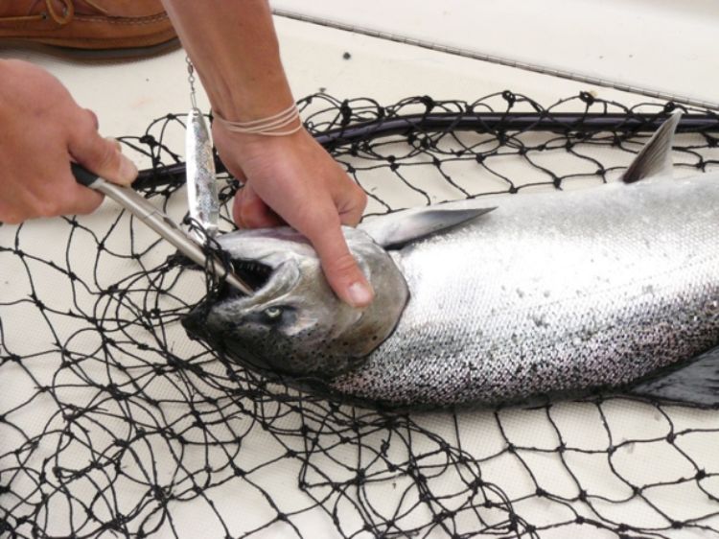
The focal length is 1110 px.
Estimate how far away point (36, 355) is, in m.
0.920
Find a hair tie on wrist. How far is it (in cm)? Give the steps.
Pixel: (266, 124)
Edge pixels: (216, 120), (301, 121)
Size in pixels = sqrt((301 - 216)**2 + (121 - 120)**2) = 85 px
Actual size ~ 6.0 cm
Depth = focal length * actual size / size in pixels = 1110 * 6.0 / 85 = 78.4 cm
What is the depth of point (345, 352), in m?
0.802
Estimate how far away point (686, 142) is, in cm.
99.2
